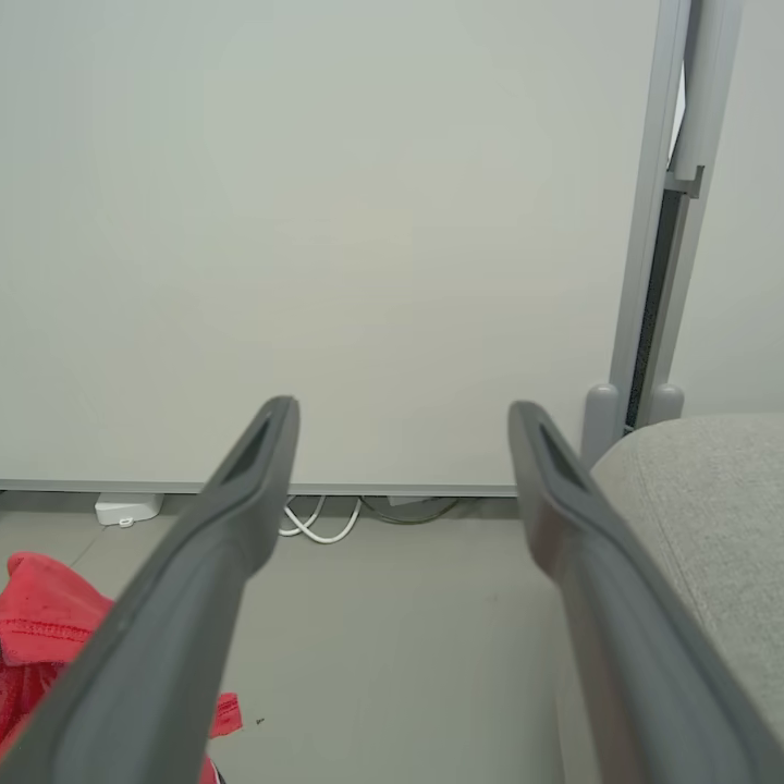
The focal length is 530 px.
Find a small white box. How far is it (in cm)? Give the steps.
Position in the image: (124, 507)
Opposite edges: (96, 510), (159, 510)
Span in the image = 159 - 96 = 63 px
True span ≈ 9.5 cm
Depth = focal length * true span / span in the image = 530 * 9.5 / 63 = 79.9 cm
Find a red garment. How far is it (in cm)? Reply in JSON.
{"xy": [37, 608], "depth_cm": 20.7}
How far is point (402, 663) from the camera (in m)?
0.61
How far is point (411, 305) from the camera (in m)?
0.64
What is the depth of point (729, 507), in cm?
30.5
